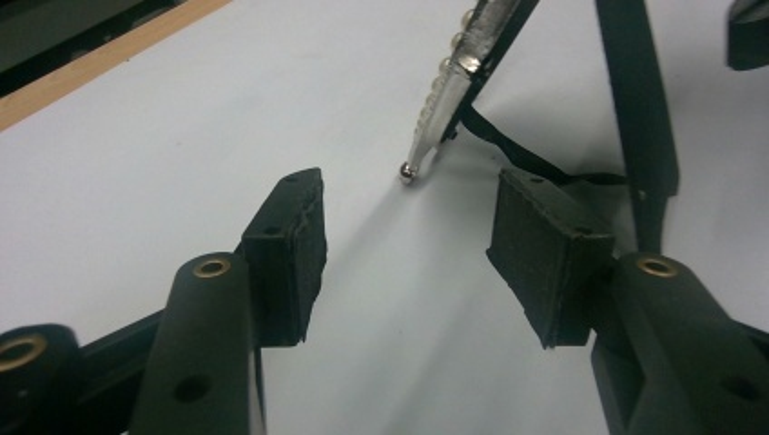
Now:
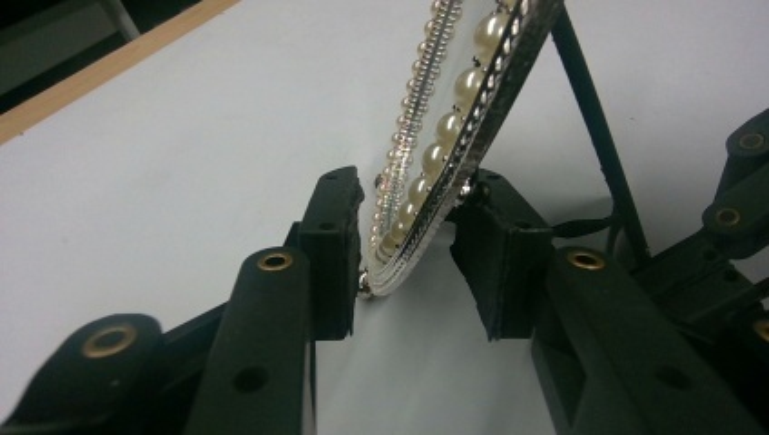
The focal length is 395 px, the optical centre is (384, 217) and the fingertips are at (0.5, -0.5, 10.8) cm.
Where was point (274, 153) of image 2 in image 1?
[353, 86]
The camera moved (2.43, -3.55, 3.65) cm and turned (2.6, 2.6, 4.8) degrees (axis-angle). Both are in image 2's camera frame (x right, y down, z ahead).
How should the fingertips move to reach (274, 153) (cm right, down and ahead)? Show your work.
In image 1: (353, 86)
Lens distortion: small
With the camera's turn undone = (353, 86) rotated by (-2.6, -2.6, -4.8) degrees = (325, 109)
Parallax in x = 325 - 274 = 51 px
Pixels from centre = 325 - 384 = -59 px
Depth = (focal length · move right - pixels from centre · move ahead) / parallax = (395 · 2.43 - (-59) · 3.65) / 51 = (959.85 - (-215.35)) / 51 = 1175.2 / 51 = 23.0 cm
Right of the camera = (x - centre x) · depth / focal length = (274 - 384) · 23.0 / 395 = -6.4 cm
Down from the camera = (y - centre y) · depth / focal length = (153 - 217) · 23.0 / 395 = -3.7 cm
Offset = (right, down, depth) - fingertips = (-6.4, -3.7, 23.0) - (0.5, -0.5, 10.8) = (-6.9, -3.2, 12.2) cm
Between the fingers? no
